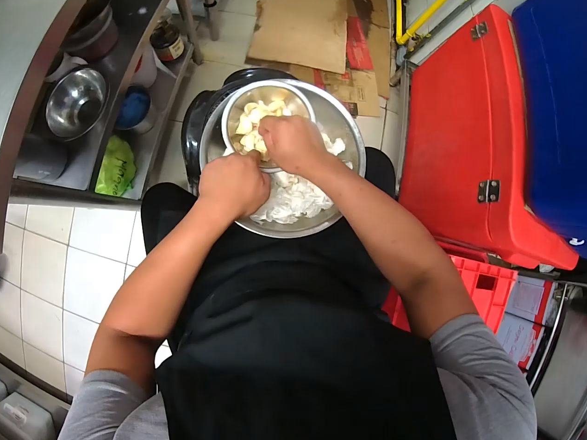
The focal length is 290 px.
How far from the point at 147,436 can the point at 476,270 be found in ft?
2.649

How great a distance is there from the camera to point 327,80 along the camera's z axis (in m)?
1.145

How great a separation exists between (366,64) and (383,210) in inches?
40.27

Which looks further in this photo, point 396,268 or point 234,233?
point 234,233

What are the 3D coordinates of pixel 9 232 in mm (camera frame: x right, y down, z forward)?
(-1344, 51, 847)

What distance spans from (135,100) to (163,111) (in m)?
0.110

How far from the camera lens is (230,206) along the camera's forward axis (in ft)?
1.324

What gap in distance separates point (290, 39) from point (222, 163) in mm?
912

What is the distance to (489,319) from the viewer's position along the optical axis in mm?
683

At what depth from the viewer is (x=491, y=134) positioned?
523 millimetres

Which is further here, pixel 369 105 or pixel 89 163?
pixel 369 105

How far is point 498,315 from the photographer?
686mm

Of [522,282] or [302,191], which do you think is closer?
[302,191]

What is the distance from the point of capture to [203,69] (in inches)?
40.51

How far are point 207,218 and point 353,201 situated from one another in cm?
22.0

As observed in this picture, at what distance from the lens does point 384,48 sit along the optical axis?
115.8 cm

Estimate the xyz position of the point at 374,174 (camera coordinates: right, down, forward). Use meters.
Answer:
(0.197, -0.110, 0.666)

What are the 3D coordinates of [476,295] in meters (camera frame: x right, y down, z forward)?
(0.525, 0.208, 0.668)

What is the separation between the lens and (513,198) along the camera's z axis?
0.452 metres

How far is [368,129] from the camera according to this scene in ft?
3.873

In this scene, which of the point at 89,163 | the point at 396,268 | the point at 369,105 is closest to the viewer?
the point at 396,268

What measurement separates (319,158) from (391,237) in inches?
6.61

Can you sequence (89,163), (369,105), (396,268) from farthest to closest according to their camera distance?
(369,105), (89,163), (396,268)
